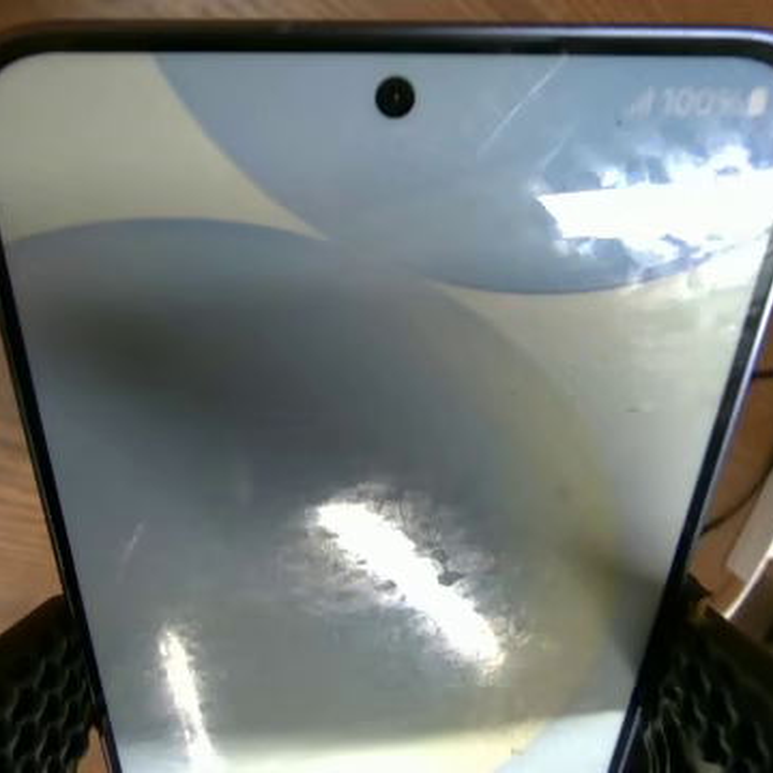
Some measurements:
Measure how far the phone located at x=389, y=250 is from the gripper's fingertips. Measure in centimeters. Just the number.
5.5
